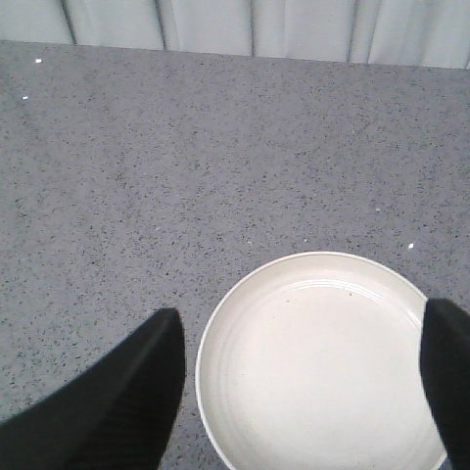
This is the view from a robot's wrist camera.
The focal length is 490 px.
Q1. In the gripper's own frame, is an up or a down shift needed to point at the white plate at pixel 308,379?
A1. down

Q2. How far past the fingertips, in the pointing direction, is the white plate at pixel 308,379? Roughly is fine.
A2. 0.20 meters

